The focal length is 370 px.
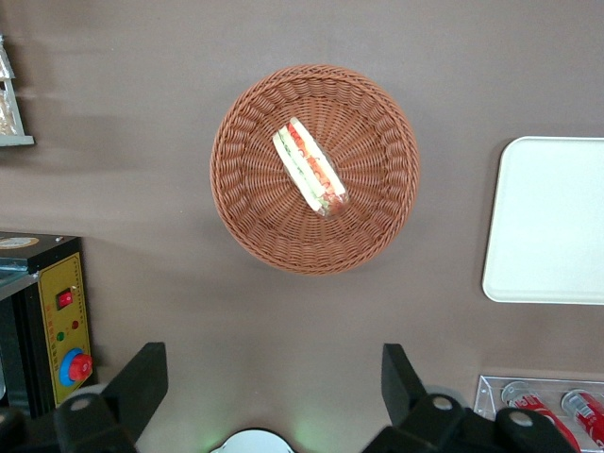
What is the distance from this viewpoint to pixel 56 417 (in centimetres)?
9.9

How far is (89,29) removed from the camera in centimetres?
52.4

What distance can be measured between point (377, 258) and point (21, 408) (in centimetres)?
56.8

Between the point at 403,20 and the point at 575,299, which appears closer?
the point at 403,20

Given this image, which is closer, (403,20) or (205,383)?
(403,20)

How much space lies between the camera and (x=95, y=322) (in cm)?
64.6

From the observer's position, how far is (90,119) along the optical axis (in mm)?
556

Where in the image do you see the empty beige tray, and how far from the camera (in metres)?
[553, 222], 0.572 metres

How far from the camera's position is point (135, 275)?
62.0 cm

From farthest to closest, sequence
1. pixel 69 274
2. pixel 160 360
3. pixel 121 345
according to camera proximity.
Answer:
pixel 121 345
pixel 69 274
pixel 160 360

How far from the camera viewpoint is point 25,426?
0.334ft

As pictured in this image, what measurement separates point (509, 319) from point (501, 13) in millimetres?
471

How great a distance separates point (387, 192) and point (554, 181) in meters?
0.258

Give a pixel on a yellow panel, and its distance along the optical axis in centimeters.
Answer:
[56, 331], 55.1 centimeters

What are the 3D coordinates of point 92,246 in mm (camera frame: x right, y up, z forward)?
(-356, -26, 610)

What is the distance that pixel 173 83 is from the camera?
1.767ft

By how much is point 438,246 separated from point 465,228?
0.050 metres

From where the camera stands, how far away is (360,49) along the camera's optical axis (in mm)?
519

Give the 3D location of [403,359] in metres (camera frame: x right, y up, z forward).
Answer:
(0.036, -0.046, 0.131)

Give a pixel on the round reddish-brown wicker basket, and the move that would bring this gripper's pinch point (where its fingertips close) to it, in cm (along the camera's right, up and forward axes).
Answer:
(250, 212), offset (-7.1, 8.1, 40.4)

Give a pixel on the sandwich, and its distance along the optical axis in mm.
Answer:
(310, 168), 468 mm
